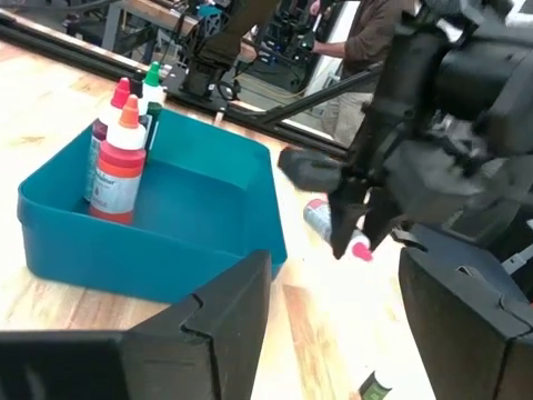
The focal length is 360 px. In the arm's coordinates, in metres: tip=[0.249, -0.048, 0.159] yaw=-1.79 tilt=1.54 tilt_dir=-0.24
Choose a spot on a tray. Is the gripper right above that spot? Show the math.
Tray: pixel (148, 240)
Where the gripper would land: below the picture
Offset right in the picture ~ -0.085 m
Offset up in the picture ~ 0.120 m
Picture right, in the arm's axes = (cos(yaw), sin(yaw)) = (cos(-1.79), sin(-1.79)) = (-0.217, -0.976)
Picture up, in the arm's axes = (-sin(yaw), cos(yaw)) = (0.976, -0.217)
Move = offset right * picture right + offset up * picture up = -0.085 * (-0.217, -0.976) + 0.120 * (0.976, -0.217) = (0.136, 0.057) m
Goal = tip + move = (0.249, -0.048) + (0.136, 0.057) = (0.385, 0.009) m
Length of the move = sqrt(0.136**2 + 0.057**2) = 0.147 m
Lined up (within 0.02 m)? 0.147 >= 0.02, so no
